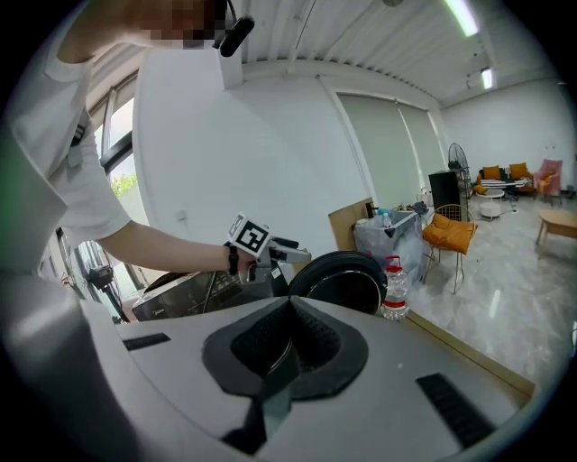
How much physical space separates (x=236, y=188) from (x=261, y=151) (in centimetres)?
42.3

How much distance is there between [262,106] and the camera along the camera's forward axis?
1.10 m

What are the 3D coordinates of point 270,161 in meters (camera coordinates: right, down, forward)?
(-0.182, -0.642, 1.197)

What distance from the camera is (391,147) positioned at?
174.6 cm

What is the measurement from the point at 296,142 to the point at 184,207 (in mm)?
1246

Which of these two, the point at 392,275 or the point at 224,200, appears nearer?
the point at 392,275

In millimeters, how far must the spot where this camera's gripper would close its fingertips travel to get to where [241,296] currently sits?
442

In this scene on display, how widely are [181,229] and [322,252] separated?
4.670 feet

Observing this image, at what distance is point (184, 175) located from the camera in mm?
1033

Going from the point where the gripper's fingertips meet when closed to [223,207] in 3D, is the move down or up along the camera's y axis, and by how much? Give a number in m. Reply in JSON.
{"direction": "up", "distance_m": 0.247}

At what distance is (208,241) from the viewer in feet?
3.81

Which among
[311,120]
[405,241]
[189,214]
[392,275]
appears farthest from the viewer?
[311,120]

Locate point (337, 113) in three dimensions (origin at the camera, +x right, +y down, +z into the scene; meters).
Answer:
(0.567, -1.389, 1.290)

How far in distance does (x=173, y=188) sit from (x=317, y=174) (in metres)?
1.42

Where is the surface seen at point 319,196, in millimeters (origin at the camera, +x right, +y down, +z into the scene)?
(297, -335, 1343)

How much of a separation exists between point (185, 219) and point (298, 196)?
1107 millimetres

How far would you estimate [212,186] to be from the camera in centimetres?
110.9

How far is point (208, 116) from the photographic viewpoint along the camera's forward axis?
99.8 cm

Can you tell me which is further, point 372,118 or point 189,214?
point 372,118

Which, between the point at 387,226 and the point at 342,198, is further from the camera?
the point at 342,198

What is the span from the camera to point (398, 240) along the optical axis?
94.6 cm

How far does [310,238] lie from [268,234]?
112.1 cm

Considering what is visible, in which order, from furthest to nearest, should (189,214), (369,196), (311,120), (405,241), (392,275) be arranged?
(369,196)
(311,120)
(189,214)
(405,241)
(392,275)

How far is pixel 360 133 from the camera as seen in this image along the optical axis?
5.107ft

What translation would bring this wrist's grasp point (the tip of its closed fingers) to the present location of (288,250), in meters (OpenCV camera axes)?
(0.002, -0.005, 0.199)

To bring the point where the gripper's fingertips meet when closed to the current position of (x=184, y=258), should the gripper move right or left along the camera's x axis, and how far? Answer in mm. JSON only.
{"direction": "left", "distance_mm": 202}

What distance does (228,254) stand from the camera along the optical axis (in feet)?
0.92
